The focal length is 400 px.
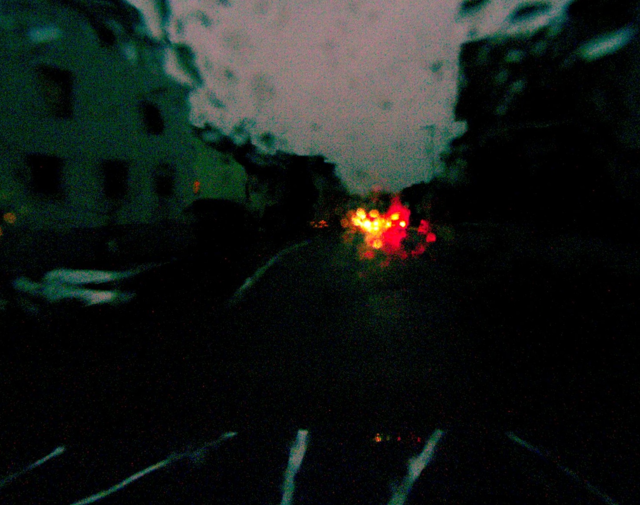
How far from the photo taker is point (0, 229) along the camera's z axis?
9968mm

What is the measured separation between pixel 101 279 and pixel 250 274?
4.21 m

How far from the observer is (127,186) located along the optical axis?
537 inches

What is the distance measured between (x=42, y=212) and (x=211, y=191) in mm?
22008

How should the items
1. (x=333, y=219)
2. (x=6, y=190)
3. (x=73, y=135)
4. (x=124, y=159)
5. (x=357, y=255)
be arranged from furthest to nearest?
1. (x=333, y=219)
2. (x=357, y=255)
3. (x=124, y=159)
4. (x=73, y=135)
5. (x=6, y=190)

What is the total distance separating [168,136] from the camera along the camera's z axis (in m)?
15.5

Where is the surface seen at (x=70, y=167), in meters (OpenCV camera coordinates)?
(-7.49, -2.53, 11.70)

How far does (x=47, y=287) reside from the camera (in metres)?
8.84

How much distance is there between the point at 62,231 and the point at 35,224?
0.79m

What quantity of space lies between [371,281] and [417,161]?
2209 cm

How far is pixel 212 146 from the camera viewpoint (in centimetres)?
3207

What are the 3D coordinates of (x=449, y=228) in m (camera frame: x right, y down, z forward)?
(6.40, -1.21, 20.18)

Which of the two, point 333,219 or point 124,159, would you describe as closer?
point 124,159

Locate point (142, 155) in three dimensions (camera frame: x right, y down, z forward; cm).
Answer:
(-646, -354, 1430)

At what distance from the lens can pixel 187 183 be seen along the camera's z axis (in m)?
16.6

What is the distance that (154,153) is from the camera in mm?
14811

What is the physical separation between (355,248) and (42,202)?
46.4 ft

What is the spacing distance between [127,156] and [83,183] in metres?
2.04

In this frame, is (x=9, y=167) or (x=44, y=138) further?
(x=44, y=138)

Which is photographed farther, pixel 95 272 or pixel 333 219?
pixel 333 219

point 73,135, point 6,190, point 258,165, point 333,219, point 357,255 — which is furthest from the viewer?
point 333,219

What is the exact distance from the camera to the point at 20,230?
10.4m

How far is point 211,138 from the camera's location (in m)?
33.3
